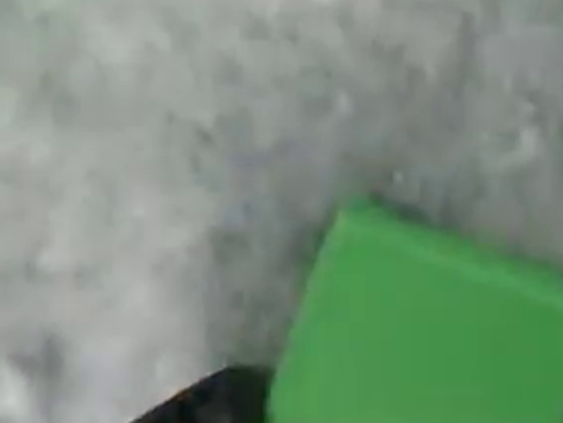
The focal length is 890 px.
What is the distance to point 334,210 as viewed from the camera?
10.6cm

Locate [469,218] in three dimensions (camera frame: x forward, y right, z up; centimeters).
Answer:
(10.5, 2.2, -0.1)

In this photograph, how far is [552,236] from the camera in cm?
10.5

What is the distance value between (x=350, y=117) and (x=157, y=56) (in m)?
0.023

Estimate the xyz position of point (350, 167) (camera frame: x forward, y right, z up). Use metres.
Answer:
(0.104, 0.008, 0.005)

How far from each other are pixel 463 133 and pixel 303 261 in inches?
0.95

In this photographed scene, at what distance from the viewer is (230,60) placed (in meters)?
0.101

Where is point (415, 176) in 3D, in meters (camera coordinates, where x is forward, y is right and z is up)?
(0.104, 0.016, 0.004)

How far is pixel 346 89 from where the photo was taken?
3.98 inches

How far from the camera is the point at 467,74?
10.0cm

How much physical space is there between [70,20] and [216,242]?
3.0 cm

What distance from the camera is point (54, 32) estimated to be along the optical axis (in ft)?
0.329

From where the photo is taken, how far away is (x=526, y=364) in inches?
4.11

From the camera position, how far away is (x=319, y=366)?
0.107 m

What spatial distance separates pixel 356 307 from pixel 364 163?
0.055 feet

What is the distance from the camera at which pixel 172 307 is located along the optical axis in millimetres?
111

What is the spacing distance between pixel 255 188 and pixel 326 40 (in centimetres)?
1.9
